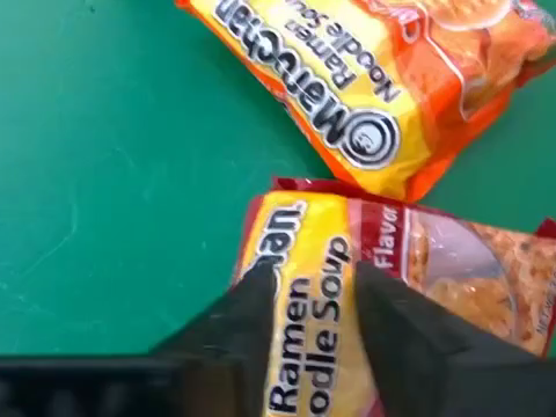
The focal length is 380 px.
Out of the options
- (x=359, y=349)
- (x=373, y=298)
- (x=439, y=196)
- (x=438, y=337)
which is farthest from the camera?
(x=439, y=196)

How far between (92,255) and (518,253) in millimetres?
165

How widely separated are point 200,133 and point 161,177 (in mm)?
28

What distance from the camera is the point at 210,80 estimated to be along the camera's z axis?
0.18m

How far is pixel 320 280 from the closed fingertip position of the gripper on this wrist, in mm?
5

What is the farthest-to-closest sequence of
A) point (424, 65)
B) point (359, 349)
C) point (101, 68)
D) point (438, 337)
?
1. point (101, 68)
2. point (424, 65)
3. point (359, 349)
4. point (438, 337)

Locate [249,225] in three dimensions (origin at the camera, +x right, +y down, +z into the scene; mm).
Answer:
(-11, 6, 143)

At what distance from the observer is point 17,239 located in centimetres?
16.5

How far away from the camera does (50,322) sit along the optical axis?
15.5 cm

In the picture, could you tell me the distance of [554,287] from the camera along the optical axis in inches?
4.73

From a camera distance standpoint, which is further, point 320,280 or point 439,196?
point 439,196

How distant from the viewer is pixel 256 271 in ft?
0.32

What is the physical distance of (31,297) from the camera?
0.16m

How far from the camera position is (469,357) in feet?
0.18

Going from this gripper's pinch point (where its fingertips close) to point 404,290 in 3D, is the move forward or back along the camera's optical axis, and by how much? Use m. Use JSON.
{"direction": "back", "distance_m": 0.025}

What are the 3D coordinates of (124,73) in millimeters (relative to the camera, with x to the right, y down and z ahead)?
(-76, -67, 187)

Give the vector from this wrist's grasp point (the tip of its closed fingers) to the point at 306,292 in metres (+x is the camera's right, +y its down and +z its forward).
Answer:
(-0.003, 0.005, 0.003)

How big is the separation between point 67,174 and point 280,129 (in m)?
0.10

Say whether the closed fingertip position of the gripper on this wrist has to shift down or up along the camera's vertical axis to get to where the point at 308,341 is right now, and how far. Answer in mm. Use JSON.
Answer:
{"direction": "down", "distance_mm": 19}

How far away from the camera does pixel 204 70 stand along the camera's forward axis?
0.611 ft

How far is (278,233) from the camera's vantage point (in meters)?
0.13

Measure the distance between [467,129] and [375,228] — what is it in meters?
0.07

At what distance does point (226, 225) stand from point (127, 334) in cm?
6.0

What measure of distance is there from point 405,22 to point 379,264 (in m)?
0.10

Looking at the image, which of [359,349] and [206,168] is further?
[206,168]

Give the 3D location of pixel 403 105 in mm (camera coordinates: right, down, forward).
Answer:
(47, -38, 139)

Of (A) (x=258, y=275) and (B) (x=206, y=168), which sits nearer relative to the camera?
(A) (x=258, y=275)
